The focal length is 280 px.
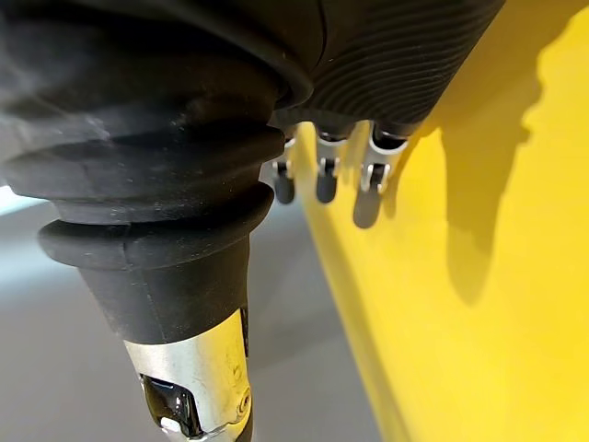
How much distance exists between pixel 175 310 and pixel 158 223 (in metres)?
0.03

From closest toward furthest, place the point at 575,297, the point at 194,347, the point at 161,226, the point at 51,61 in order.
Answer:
the point at 51,61 → the point at 161,226 → the point at 194,347 → the point at 575,297

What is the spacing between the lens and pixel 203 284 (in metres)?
0.07

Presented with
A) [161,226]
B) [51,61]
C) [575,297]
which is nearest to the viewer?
[51,61]

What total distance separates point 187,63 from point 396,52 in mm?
49

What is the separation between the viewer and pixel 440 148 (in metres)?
0.18

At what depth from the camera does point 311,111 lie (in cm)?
8.6

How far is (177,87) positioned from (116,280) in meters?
0.05

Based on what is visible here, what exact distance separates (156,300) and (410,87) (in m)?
0.09

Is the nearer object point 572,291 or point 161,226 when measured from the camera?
point 161,226

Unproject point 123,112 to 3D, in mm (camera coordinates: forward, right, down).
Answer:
(44, -26, -19)

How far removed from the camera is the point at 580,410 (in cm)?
13.4

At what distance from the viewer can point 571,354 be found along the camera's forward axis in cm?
13.3

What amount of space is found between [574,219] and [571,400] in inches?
3.75

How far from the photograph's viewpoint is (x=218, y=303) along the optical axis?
8.1cm

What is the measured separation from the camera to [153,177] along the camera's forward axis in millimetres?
51

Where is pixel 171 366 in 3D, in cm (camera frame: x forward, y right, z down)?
(8.5, -3.6, 4.1)

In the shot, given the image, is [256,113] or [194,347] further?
[194,347]

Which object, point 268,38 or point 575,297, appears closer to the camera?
point 268,38

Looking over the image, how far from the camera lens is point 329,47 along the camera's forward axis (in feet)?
0.19

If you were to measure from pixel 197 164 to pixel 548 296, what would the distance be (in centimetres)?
17.7

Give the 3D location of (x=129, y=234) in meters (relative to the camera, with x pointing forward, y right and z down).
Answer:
(0.059, -0.034, 0.000)

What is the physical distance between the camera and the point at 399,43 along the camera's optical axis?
0.06m
